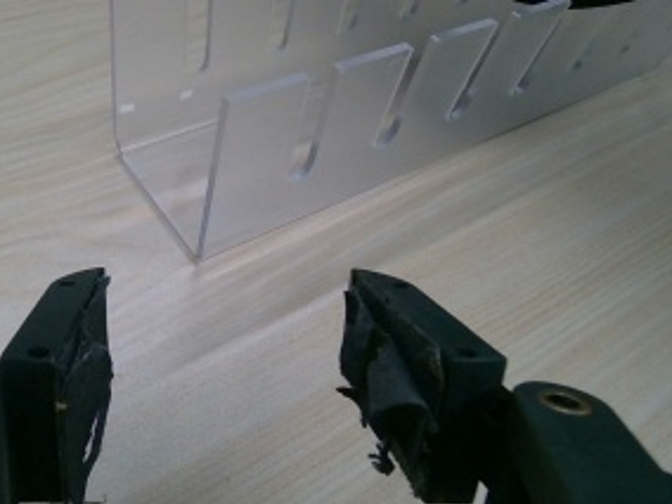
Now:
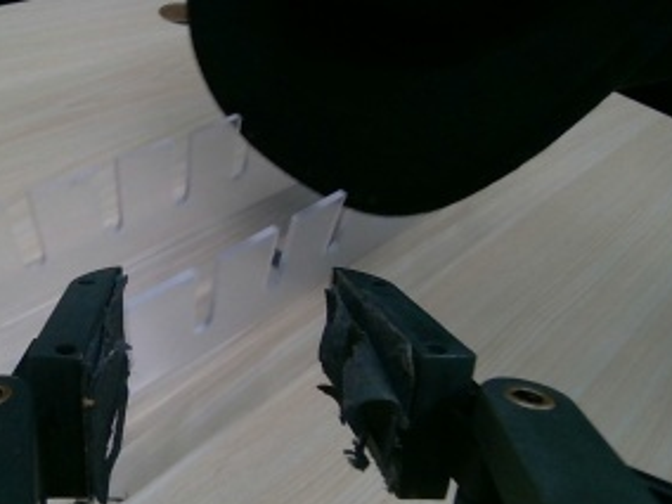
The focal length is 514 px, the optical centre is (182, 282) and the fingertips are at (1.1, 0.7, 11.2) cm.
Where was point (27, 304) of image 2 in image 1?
[190, 116]
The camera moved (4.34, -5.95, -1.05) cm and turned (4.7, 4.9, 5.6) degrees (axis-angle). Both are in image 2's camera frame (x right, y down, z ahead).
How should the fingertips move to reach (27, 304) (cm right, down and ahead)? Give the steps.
Match in image 1: (190, 116)
Lens distortion: small
Corrected for the turn = (190, 116) rotated by (-4.7, -4.9, -5.6) degrees = (132, 163)
Disparity in y = 163 - 304 = -141 px
Pixels from centre = 163 - 282 = -119 px
Depth = (focal length * move down - pixels from centre * move ahead) / disparity = (514 * (-5.95) - (-119) * (-1.05)) / (-141) = (-3058.3 - 124.95) / (-141) = -3183.25 / (-141) = 22.6 cm
Right of the camera = (x - centre x) * depth / focal length = (27 - 182) * 22.6 / 514 = -6.8 cm
Down from the camera = (y - centre y) * depth / focal length = (304 - 282) * 22.6 / 514 = 1.0 cm
From the fingertips = (right, down, depth) - fingertips = (-6.8, 1.0, 22.6) - (1.1, 0.7, 11.2) = (-7.9, 0.3, 11.4) cm
Would the fingertips close on that exact spot? no
